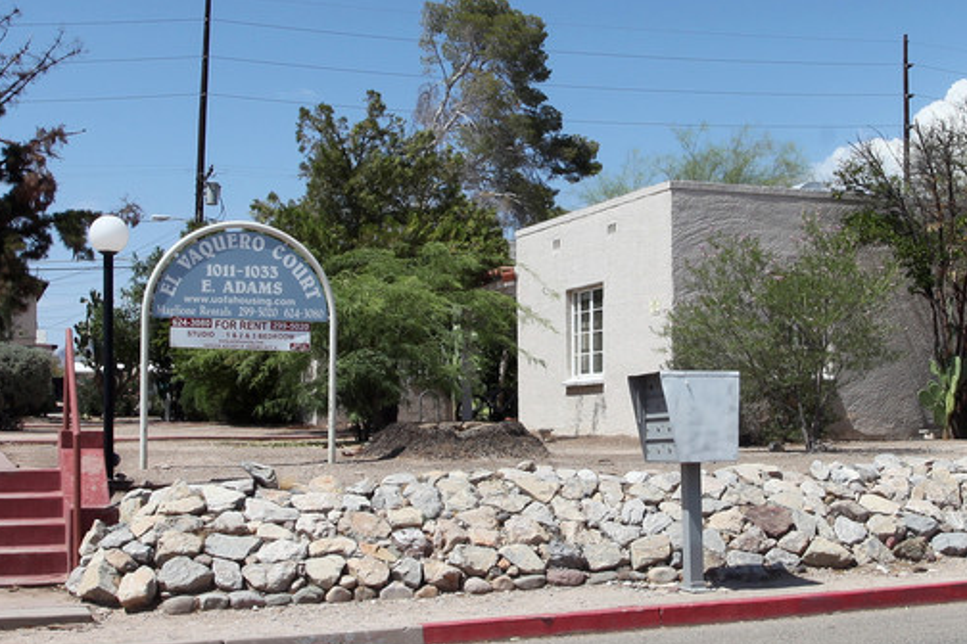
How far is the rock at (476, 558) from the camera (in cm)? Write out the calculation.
Edges: (448, 556), (497, 563)
Actual size ≈ 37.9 cm
Size in the image = √((497 - 448)² + (563 - 556)²) = 49 px
Focal length ≈ 1430 px
Distance = focal length · actual size / size in the image = 1430 · 37.9 / 49 = 1106.1 cm
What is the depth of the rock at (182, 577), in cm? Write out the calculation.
Edges: (157, 575), (213, 575)
Actual size ≈ 40.0 cm
Size in the image = 213 - 157 = 56 px
Distance = focal length · actual size / size in the image = 1430 · 40.0 / 56 = 1021.4 cm
